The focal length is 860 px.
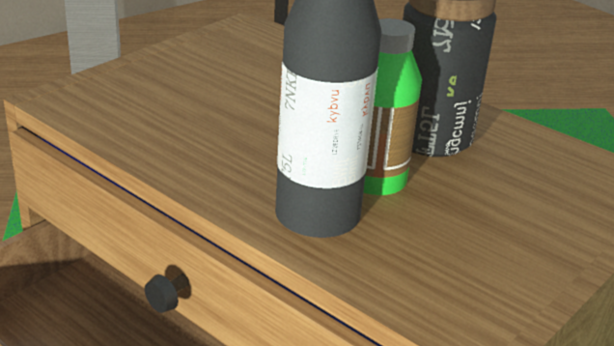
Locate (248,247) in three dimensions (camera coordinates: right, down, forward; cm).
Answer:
(-3.9, 5.0, 56.9)

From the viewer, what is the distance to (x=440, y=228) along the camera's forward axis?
1.961 feet

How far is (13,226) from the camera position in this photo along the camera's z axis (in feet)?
3.385

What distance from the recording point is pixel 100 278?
795 millimetres

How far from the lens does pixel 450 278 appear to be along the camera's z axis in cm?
55.1

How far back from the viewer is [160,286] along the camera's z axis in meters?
0.588

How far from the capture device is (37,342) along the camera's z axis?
719mm

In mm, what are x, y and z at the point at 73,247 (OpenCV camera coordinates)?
(-221, 71, 805)

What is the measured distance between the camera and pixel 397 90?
1.920ft

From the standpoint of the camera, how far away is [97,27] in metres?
2.275

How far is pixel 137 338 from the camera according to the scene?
2.399 ft

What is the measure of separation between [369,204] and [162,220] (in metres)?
0.149

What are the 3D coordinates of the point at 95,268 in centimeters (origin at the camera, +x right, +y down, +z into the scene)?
(-20.1, 9.0, 80.8)
